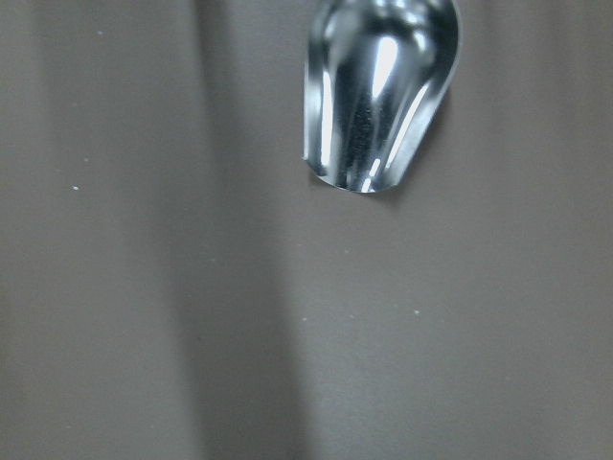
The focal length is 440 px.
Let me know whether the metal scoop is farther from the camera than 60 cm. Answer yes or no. no
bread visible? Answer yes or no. no
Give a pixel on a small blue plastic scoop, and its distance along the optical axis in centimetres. can't see any small blue plastic scoop
